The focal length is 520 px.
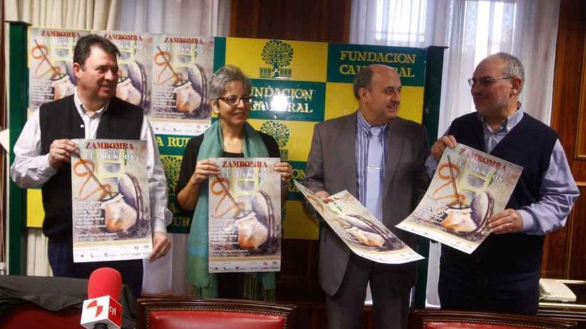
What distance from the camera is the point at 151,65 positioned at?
260cm

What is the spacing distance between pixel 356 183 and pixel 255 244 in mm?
545

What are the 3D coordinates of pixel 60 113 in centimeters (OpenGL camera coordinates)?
(-91, 20, -205)

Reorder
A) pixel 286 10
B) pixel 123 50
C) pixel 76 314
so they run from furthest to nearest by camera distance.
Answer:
pixel 286 10
pixel 123 50
pixel 76 314

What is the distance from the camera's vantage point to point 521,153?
1974 millimetres

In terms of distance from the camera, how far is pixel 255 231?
227cm

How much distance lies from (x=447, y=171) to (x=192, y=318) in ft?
3.72

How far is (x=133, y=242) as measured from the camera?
6.70 feet

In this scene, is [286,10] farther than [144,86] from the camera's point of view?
Yes

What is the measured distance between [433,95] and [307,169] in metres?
0.92

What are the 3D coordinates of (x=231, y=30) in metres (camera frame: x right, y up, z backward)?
(-0.40, 0.86, -3.38)

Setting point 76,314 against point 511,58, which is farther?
point 511,58

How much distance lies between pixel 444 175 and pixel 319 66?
958 mm

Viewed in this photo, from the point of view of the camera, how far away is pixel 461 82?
3453mm

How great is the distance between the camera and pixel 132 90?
2.60 m

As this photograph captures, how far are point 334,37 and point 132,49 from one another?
1.37 metres

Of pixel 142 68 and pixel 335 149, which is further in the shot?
pixel 142 68

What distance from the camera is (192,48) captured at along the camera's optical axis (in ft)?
8.57

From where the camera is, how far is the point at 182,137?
8.77ft

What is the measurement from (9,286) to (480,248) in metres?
1.62

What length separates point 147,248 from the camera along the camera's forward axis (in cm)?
204

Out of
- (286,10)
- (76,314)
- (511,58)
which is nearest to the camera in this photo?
(76,314)

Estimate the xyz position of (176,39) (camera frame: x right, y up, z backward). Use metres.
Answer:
(-0.58, 0.62, -2.60)
